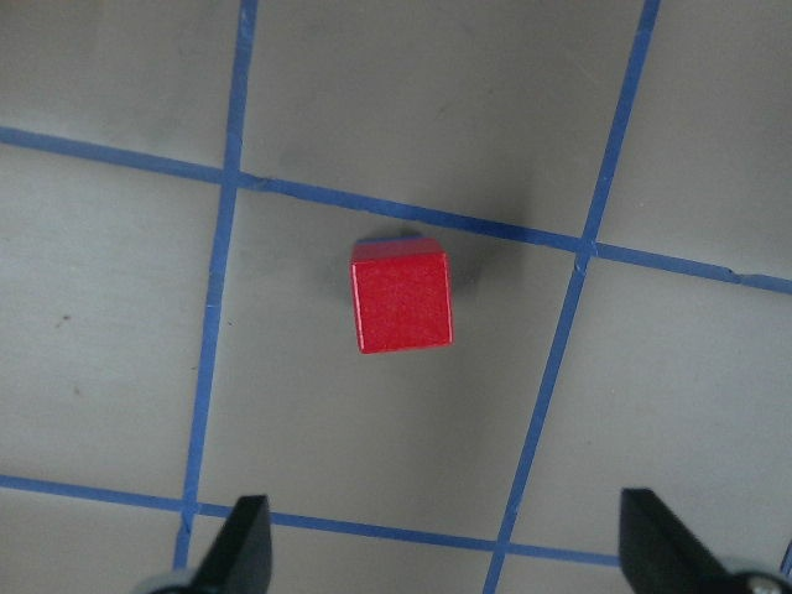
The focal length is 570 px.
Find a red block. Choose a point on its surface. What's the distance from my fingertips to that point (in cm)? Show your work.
Where the fingertips would meet: at (441, 505), depth ~ 16.0 cm
Red block: at (400, 275), depth ~ 32.0 cm
Ahead = object depth - fingertip depth = 32.0 - 16.0 = 16.0 cm
Right of the fingertips ~ -1.1 cm
Down from the fingertips ~ -7.1 cm
Distance = sqrt(ahead**2 + right**2 + down**2) = sqrt(16.0**2 + (-1.1)**2 + (-7.1)**2) = 17.5 cm
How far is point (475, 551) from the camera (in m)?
0.450
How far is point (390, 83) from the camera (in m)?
0.354
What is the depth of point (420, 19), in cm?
34.5
